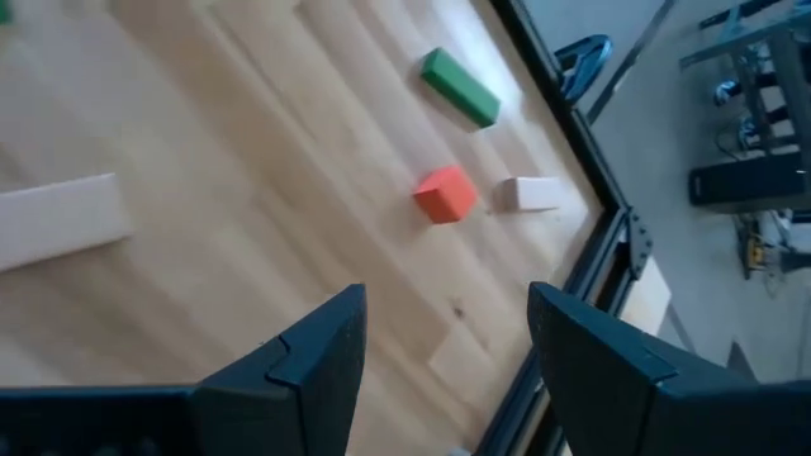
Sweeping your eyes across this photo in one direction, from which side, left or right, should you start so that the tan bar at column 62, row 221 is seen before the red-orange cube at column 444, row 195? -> Left.
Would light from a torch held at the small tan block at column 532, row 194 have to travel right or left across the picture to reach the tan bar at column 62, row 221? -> Left.
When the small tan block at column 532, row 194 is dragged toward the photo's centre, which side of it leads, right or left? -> Left.
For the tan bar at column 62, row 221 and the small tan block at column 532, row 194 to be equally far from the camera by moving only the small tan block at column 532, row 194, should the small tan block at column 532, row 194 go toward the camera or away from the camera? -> Toward the camera.
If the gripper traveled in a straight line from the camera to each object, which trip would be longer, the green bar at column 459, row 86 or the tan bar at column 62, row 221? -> The green bar.
